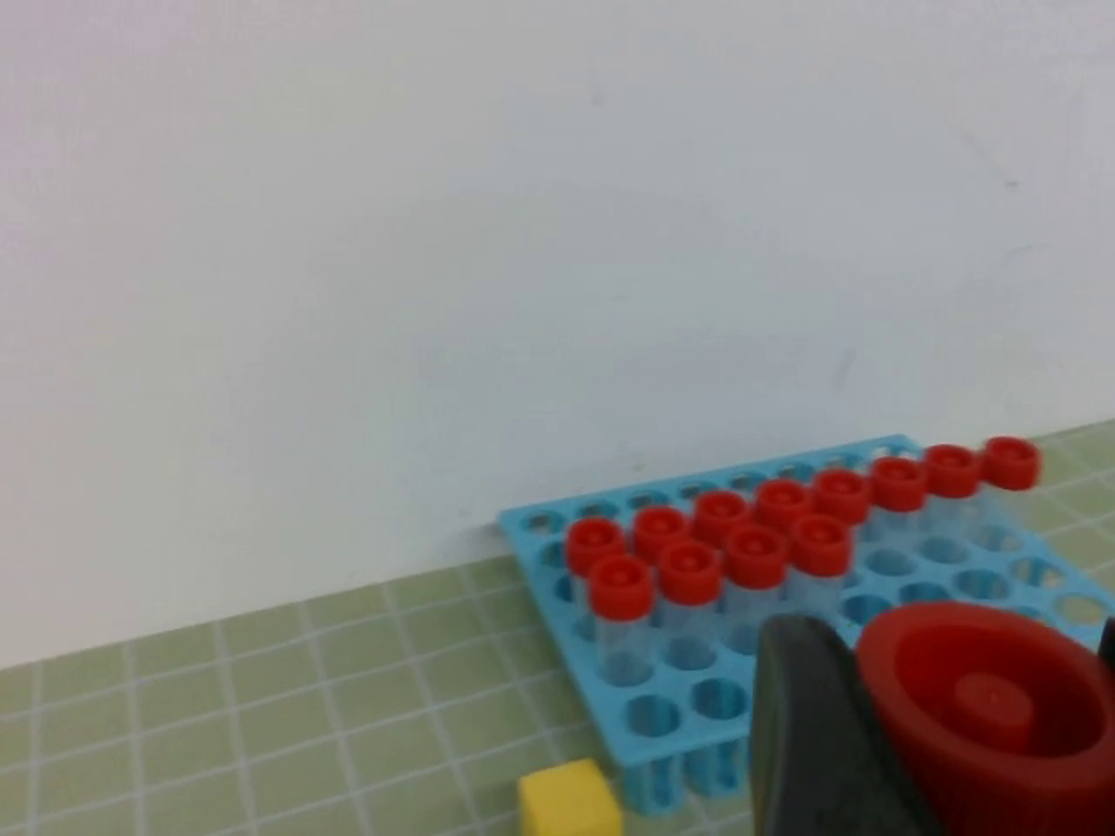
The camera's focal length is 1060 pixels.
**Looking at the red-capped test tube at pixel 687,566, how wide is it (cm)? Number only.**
2.6

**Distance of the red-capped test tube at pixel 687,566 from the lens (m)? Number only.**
0.515

